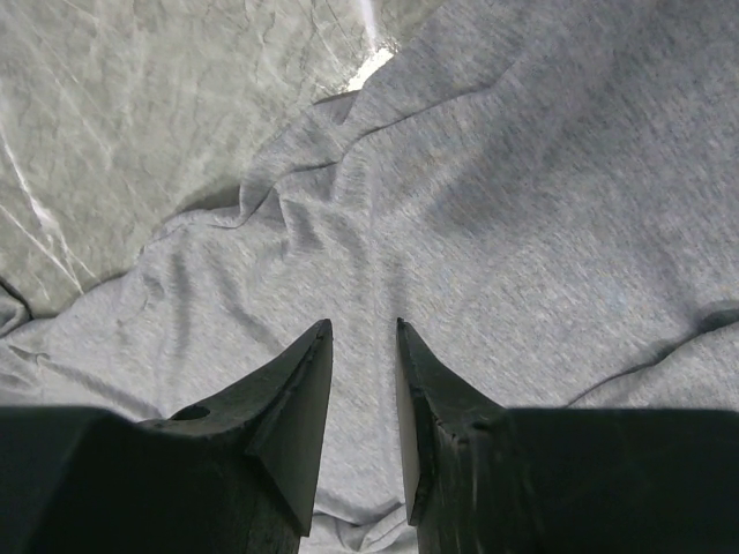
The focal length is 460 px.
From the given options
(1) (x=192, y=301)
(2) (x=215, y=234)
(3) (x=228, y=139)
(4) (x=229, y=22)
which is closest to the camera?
(4) (x=229, y=22)

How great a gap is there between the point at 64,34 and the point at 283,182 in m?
0.11

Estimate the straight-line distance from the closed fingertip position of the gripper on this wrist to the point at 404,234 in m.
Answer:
0.06

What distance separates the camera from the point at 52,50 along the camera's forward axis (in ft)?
0.63

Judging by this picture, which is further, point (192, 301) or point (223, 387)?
point (223, 387)

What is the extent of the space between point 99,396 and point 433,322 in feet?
1.01

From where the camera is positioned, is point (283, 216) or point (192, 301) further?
point (192, 301)

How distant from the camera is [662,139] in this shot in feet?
0.46

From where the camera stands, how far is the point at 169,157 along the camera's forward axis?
0.20 meters

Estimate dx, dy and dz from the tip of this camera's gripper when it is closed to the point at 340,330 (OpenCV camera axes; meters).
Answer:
(-0.015, 0.011, 0.087)

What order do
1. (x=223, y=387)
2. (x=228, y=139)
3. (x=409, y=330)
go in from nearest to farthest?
(x=409, y=330)
(x=228, y=139)
(x=223, y=387)

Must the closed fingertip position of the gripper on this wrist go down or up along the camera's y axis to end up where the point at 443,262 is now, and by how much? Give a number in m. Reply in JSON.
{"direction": "up", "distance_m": 0.024}

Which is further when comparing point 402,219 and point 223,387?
point 223,387

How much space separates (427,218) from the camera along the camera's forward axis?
0.598 ft

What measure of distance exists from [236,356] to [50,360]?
0.19 m

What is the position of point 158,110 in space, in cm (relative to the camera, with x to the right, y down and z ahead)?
(-9.4, -7.1, 19.3)

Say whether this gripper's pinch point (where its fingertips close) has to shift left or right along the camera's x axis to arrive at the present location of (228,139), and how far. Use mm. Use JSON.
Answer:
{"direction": "left", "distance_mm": 58}

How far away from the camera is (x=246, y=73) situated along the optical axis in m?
0.17

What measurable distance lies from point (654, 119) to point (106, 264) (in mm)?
279

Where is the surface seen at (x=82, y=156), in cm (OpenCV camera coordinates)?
(-14.6, -5.8, 22.2)

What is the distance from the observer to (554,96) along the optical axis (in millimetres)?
142

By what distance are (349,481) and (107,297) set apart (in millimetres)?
206

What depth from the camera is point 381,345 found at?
23.3 cm

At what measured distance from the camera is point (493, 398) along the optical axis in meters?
0.23

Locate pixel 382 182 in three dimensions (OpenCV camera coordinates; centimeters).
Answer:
(0.2, -3.6, 17.7)

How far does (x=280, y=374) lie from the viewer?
9.7 centimetres

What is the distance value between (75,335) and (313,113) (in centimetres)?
26.7
